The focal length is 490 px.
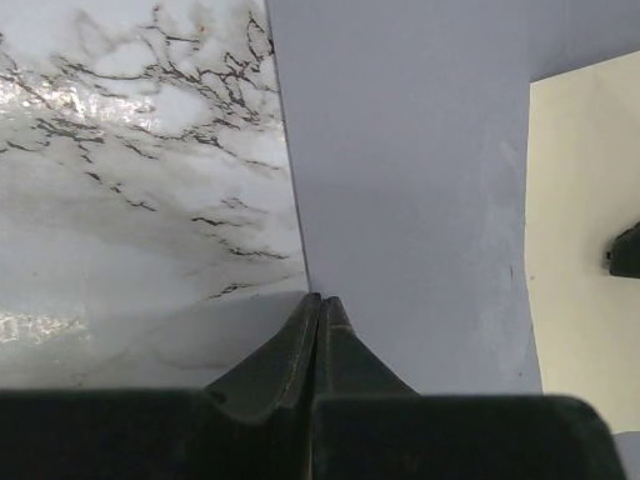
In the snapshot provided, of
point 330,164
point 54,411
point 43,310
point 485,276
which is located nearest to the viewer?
point 54,411

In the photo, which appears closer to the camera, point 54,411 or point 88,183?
point 54,411

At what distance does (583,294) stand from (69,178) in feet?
0.59

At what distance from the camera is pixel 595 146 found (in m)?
0.17

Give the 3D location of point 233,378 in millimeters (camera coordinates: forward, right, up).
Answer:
(86, -15, -24)

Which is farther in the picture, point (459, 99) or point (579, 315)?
point (579, 315)

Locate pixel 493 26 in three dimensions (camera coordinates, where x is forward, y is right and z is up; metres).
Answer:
(0.163, 0.059, 0.072)

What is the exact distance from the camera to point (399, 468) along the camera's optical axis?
30mm

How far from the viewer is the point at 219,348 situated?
0.14m

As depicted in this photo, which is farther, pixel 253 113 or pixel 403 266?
pixel 403 266

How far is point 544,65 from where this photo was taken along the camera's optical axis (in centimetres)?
17.2

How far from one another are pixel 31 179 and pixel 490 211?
14.1 cm

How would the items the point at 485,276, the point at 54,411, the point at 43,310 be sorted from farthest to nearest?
the point at 485,276 > the point at 43,310 > the point at 54,411

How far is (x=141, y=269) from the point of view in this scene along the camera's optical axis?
5.33 inches

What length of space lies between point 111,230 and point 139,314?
0.02m

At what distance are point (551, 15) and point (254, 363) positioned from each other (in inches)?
6.31

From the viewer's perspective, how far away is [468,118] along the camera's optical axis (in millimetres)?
164

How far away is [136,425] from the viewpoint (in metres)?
0.03

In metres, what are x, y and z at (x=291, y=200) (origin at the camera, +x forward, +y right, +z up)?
(0.147, -0.008, 0.012)

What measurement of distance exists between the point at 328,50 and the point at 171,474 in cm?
13.4

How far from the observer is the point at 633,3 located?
0.18 metres

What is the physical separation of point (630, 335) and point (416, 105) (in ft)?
0.40

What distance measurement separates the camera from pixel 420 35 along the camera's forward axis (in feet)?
0.51
